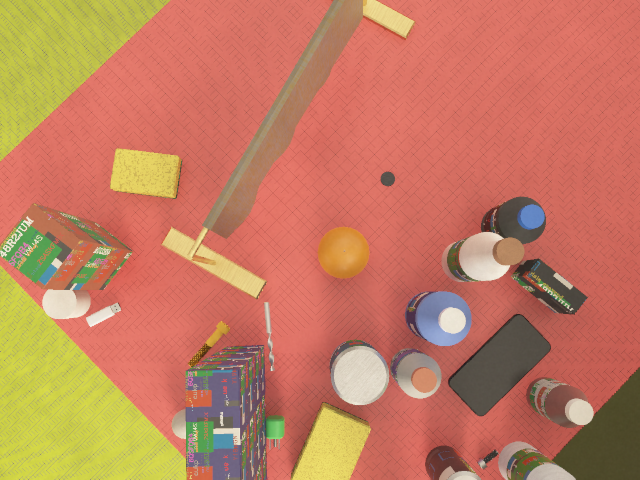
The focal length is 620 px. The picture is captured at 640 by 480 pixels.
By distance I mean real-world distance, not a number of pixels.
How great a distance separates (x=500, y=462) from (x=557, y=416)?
12.7 cm

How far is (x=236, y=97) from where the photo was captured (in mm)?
924

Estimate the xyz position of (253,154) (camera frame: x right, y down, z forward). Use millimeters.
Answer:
(-79, -101, 737)

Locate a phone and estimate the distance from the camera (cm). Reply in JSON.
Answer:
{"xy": [499, 364], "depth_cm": 88.4}

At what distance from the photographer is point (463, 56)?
93.0 cm

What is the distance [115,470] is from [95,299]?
0.956 metres

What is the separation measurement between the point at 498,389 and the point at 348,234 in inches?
12.13

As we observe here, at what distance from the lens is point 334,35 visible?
2.593 feet

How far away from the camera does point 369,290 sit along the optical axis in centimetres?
90.1

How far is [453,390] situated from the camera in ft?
2.895

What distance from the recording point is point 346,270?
0.845 m

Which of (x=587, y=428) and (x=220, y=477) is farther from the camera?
(x=587, y=428)

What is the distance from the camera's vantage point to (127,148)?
0.918 metres

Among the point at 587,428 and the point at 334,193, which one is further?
the point at 587,428

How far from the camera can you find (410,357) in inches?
31.62

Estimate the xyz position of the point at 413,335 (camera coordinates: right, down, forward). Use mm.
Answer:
(135, 137, 896)

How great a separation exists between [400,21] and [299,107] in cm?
23.6

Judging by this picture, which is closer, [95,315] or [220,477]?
[220,477]

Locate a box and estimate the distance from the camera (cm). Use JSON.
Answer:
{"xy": [549, 287], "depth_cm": 83.2}
